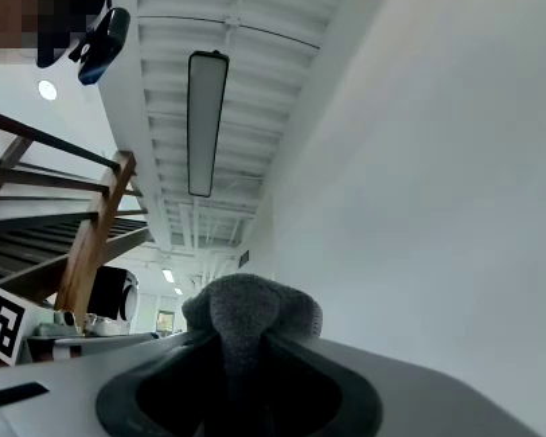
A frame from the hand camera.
Please give distance of the spot at <315, 194> from the spot at <90, 268>. (in cm)
142.8

please estimate depth for the spot at <408, 261>
(in cm)
46.4

In this picture, how far from the camera is the spot at <88, 237>? (in cm)
99.9

What's the distance to the spot at <343, 222> from the camera position? (in cm)
75.3

